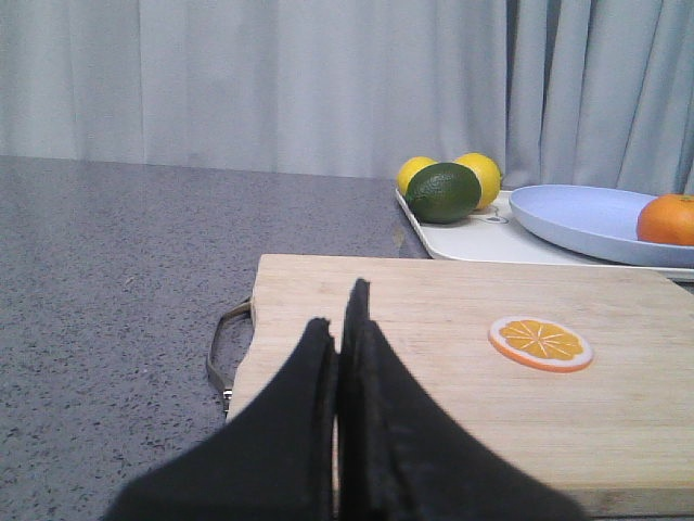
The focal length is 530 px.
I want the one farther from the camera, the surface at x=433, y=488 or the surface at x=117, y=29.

The surface at x=117, y=29, I'd say.

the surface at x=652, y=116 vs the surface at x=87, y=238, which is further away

The surface at x=652, y=116 is farther.

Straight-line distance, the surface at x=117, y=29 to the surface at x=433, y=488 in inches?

~29.4 inches

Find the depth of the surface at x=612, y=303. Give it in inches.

Its depth is about 14.9 inches.

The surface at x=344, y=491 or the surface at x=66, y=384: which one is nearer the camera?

The surface at x=344, y=491 is closer to the camera.

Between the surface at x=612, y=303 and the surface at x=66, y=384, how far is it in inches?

roughly 13.7 inches

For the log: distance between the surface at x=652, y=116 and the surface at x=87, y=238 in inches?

It's about 30.5 inches.

